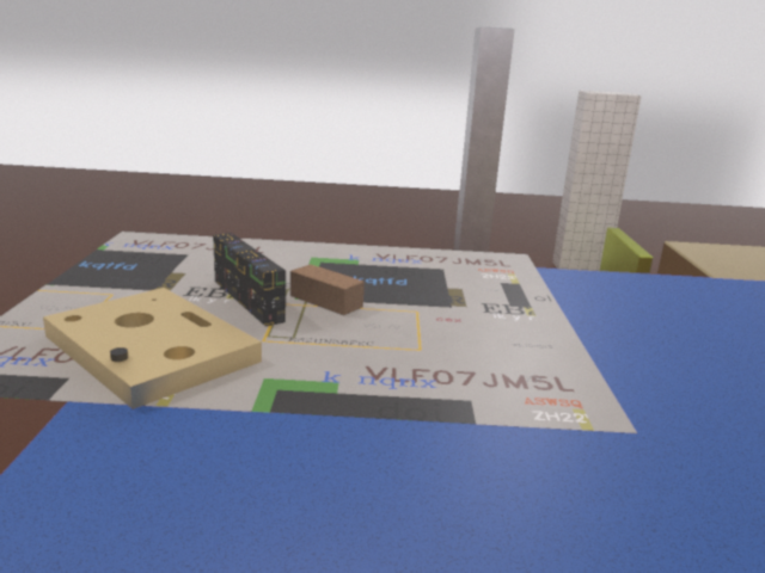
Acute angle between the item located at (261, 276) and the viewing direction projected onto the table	35°
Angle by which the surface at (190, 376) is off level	90°
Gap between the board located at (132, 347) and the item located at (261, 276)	4.6 cm
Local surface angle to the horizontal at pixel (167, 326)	0°
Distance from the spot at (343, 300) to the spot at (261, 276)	9.0 cm
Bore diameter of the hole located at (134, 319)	3.4 cm
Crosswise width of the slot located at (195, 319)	1.2 cm
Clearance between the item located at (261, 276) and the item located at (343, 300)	3.5 cm
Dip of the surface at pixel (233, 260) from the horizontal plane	90°
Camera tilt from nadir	69°
